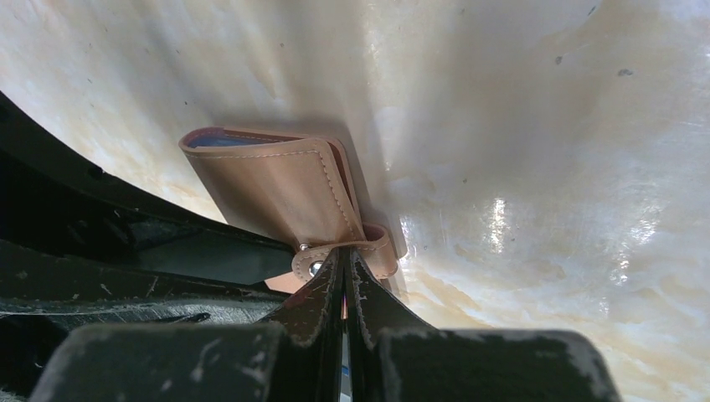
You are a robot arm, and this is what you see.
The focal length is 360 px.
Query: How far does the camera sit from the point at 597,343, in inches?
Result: 5.2 in
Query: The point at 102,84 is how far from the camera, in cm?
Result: 18.2 cm
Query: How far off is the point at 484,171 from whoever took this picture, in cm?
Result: 10.6 cm
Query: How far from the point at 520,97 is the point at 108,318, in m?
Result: 0.132 m
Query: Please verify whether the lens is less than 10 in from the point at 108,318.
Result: yes
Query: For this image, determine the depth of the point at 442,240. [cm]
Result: 13.6 cm
